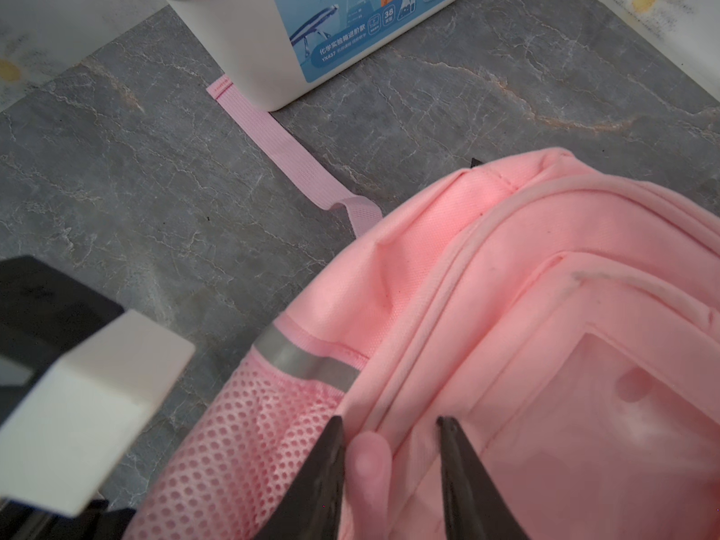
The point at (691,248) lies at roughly 115 mm from the camera.
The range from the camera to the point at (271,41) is 214 mm.
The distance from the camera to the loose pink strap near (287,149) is 260 mm.
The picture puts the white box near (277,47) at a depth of 219 mm.
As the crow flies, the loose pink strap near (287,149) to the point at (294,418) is 206 mm.
